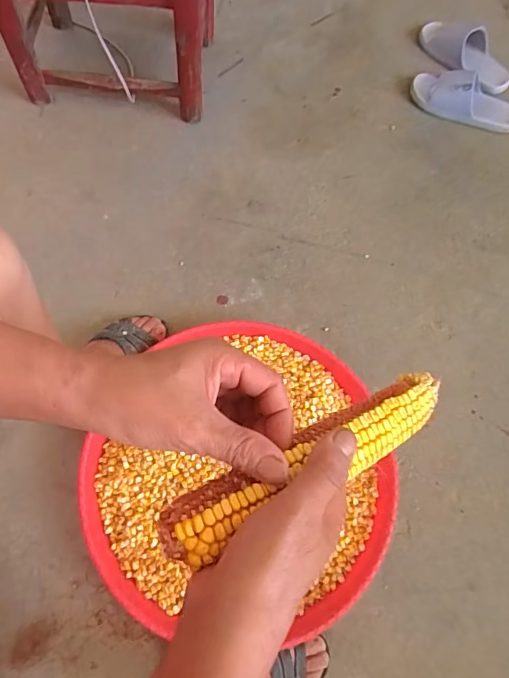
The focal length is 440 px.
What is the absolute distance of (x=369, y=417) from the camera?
0.275 m

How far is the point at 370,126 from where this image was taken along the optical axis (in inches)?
39.77

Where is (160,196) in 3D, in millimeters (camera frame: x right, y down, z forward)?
(-192, -290, 882)

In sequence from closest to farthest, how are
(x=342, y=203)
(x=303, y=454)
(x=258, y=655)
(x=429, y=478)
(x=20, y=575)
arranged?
(x=258, y=655)
(x=303, y=454)
(x=20, y=575)
(x=429, y=478)
(x=342, y=203)

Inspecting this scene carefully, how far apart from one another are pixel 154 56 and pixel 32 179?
0.457 meters

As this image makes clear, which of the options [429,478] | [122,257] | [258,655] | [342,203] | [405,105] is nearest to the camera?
[258,655]

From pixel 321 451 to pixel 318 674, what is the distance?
0.526 meters

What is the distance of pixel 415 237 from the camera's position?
896mm

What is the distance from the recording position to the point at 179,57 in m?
0.839

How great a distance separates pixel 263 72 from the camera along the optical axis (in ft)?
3.458

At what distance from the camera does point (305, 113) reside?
3.322 ft

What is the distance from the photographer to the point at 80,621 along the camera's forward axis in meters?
0.616

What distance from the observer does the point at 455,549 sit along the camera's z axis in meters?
0.687

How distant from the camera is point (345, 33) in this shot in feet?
3.636

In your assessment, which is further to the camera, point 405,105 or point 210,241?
point 405,105

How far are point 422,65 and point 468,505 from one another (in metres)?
1.031

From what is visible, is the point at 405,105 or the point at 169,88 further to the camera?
the point at 405,105

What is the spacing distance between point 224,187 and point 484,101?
64.7 centimetres

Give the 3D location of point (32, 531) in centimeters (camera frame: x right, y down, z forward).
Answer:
(-33.5, 29.0, 64.7)

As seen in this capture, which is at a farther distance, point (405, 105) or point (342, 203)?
point (405, 105)

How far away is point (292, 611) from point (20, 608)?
1.957ft

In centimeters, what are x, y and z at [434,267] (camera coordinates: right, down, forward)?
(35.5, -14.2, 87.4)

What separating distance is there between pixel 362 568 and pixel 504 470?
0.303 m
